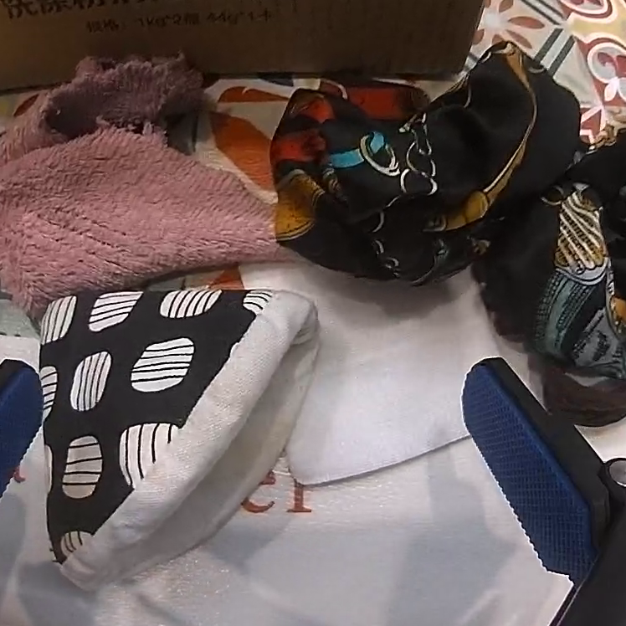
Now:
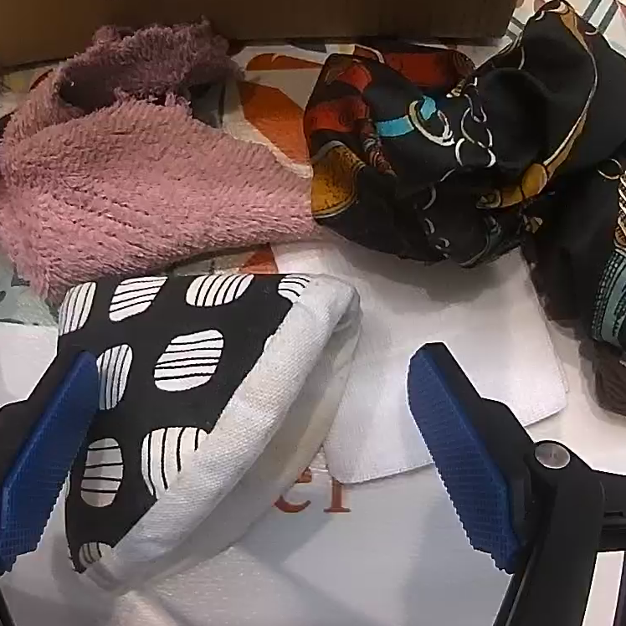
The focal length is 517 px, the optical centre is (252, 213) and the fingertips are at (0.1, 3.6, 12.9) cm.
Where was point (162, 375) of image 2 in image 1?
[138, 378]
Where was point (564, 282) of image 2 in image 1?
[508, 298]
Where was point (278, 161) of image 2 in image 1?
[245, 187]
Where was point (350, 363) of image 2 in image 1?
[310, 373]
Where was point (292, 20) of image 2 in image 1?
[262, 56]
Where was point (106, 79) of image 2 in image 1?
[89, 107]
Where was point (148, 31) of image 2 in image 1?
[129, 64]
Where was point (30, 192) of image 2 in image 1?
[15, 211]
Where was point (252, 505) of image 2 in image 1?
[219, 503]
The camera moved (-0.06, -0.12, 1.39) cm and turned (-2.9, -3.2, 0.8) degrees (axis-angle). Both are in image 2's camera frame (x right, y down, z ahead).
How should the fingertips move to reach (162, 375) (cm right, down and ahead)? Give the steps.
In image 1: (138, 378)
Lens distortion: too large to triangulate
Estimated depth: about 10.6 cm
Right of the camera: about -1.9 cm
Down from the camera: about 3.5 cm
From the fingertips = (right, down, depth) - fingertips = (-1.9, 3.5, 10.6) - (0.1, 3.6, 12.9) = (-2.0, -0.1, -2.3) cm
Would closing now pinch that exact spot? maybe
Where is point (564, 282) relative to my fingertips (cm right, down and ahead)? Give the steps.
In image 1: (508, 298)
Lens distortion: too large to triangulate
Estimated depth: about 12.5 cm
Right of the camera: about 8.8 cm
Down from the camera: about 1.9 cm
From the fingertips = (right, down, depth) - fingertips = (8.8, 1.9, 12.5) - (0.1, 3.6, 12.9) = (8.7, -1.7, -0.4) cm
Would closing now pinch that exact spot? no
